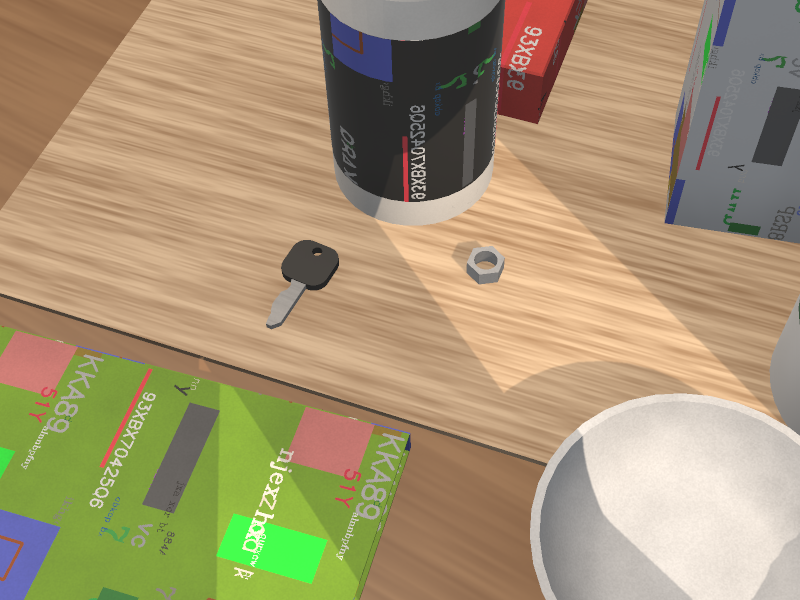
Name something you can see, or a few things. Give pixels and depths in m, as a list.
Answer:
- nut (489, 257): 0.446 m

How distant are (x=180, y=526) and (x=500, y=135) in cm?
21.4

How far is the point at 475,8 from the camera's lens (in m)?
0.378

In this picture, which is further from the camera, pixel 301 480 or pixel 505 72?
pixel 505 72

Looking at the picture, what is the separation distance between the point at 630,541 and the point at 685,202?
0.139 m

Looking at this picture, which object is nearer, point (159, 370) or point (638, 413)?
point (638, 413)

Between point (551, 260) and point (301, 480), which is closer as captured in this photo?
point (301, 480)

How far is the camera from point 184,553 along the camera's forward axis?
0.372 meters

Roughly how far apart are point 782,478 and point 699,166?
0.120m

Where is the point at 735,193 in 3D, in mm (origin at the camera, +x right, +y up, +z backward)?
(127, 40, -434)

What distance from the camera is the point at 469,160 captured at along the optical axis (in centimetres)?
43.9

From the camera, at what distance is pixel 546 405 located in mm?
411

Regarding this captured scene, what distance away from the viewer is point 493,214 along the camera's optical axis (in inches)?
18.18

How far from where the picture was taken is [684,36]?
518 millimetres

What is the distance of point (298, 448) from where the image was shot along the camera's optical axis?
0.393m

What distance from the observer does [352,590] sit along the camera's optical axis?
0.364m

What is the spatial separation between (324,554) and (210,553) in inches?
1.46

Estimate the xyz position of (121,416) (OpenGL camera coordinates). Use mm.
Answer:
(-97, -41, -402)
